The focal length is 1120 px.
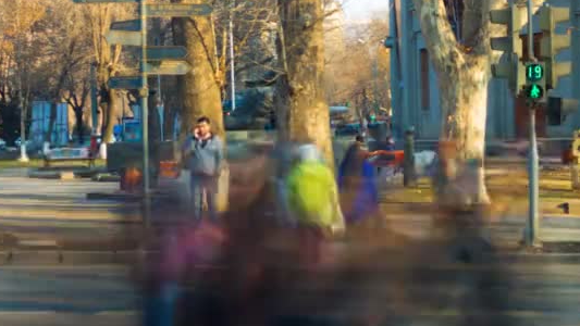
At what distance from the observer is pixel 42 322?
10.4 m

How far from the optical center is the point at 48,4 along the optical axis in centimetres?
5691

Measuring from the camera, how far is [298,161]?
9.75 m

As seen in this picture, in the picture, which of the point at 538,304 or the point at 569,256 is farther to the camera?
the point at 569,256

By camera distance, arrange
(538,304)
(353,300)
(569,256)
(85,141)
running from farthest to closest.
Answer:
(85,141), (569,256), (538,304), (353,300)

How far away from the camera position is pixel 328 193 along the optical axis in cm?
987

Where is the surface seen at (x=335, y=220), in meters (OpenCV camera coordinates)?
(0.42, 0.52, 10.21)

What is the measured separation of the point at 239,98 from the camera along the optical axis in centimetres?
4116

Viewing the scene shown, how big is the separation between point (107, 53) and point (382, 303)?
4559 centimetres

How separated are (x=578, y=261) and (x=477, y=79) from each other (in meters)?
7.01

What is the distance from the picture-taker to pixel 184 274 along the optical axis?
217 inches

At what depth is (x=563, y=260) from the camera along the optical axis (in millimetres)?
15617

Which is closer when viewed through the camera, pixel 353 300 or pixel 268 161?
pixel 353 300

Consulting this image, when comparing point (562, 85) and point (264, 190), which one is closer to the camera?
point (264, 190)

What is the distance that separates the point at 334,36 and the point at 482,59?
515 inches

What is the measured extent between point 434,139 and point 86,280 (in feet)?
113

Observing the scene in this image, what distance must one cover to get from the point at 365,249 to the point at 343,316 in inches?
23.7

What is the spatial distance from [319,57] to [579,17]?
25.9m

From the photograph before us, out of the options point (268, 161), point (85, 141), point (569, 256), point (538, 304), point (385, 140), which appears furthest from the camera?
point (85, 141)

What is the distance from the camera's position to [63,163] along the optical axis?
48677 mm

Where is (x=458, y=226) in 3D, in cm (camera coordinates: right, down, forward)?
(112, 42, 746)

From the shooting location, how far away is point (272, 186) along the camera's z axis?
272 inches

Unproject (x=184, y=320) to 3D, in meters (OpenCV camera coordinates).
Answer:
(-0.52, 0.78, 5.56)
